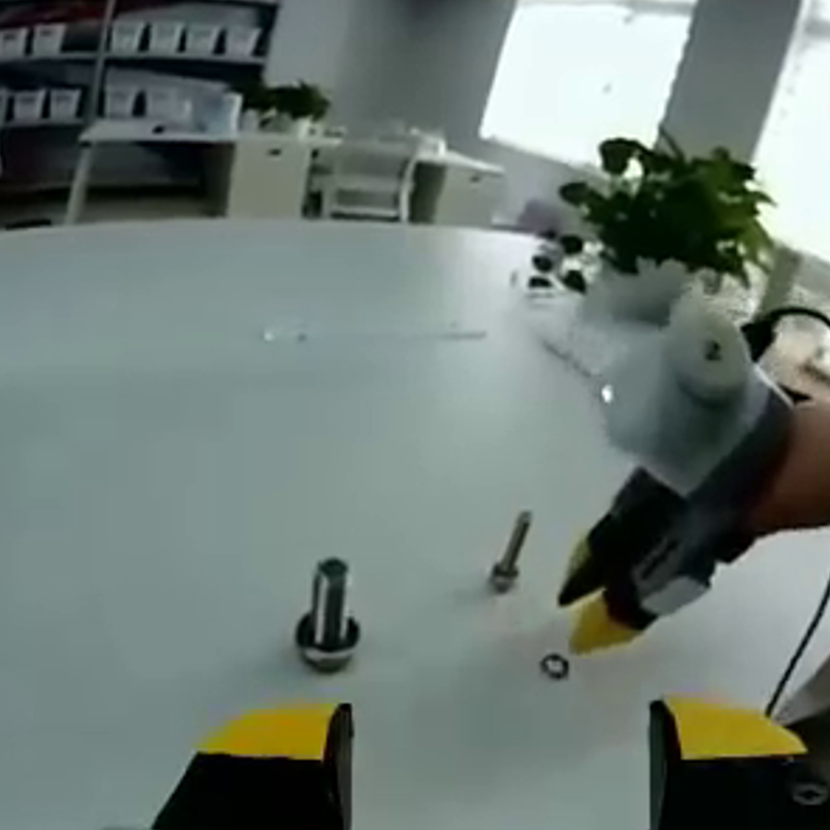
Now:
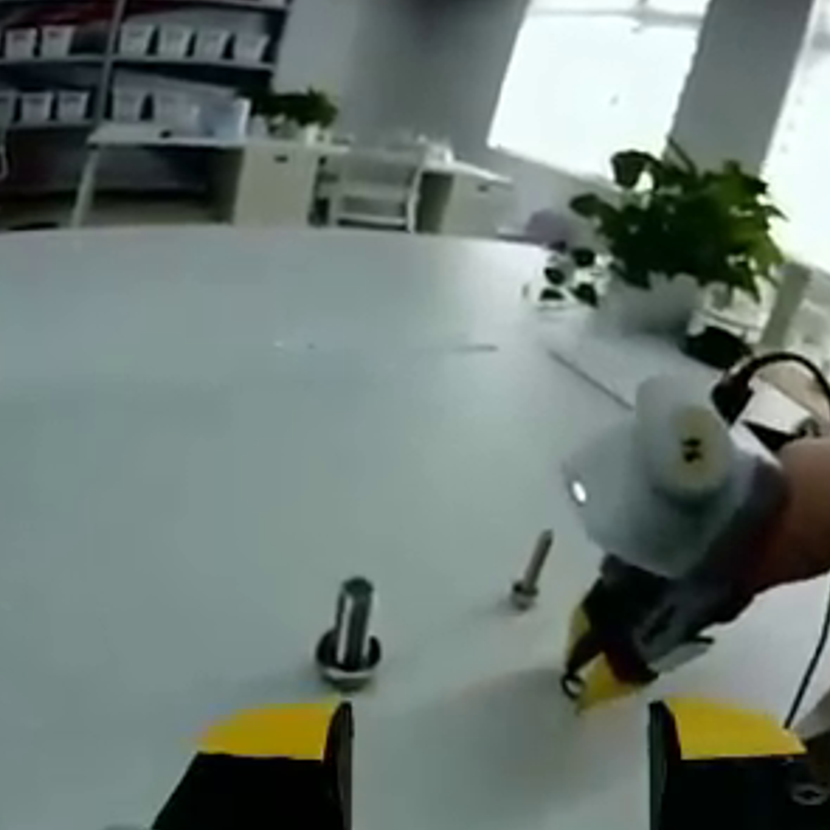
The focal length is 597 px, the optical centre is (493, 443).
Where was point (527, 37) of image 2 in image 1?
[518, 27]
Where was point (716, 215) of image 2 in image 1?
[704, 201]
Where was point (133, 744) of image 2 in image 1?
[122, 723]
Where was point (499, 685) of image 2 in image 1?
[481, 663]
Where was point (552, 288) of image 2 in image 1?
[541, 276]
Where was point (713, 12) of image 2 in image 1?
[704, 0]
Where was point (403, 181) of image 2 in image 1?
[396, 173]
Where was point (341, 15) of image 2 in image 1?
[333, 8]
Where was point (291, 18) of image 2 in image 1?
[282, 12]
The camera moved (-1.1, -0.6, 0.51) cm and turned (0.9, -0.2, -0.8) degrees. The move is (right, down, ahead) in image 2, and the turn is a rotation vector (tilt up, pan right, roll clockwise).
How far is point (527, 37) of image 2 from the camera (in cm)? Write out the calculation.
Same point in image 1: (518, 27)
Lens distortion: too large to triangulate
Depth ≈ 371.2 cm
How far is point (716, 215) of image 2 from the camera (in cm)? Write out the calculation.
Same point in image 1: (704, 201)
Lens distortion: too large to triangulate
Depth ≈ 96.6 cm
